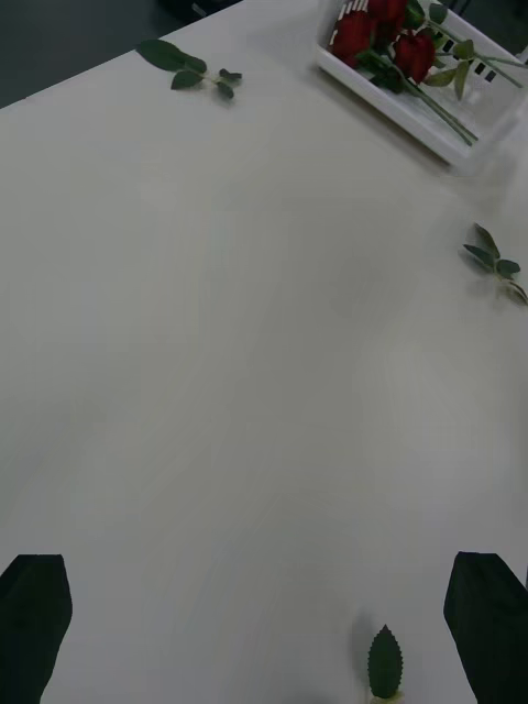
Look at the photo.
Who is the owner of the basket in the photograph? The photograph does not show who owns the basket.
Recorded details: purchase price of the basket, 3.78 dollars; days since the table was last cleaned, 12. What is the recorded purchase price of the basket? 3.78 dollars
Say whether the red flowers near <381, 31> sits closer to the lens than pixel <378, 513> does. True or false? False
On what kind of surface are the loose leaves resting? They are resting on a plain, white tabletop.
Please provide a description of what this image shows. Two dark gripper fingers extend over a white surface on which several green leaf sprigs lie, with a white basket holding red roses near the upper right corner.
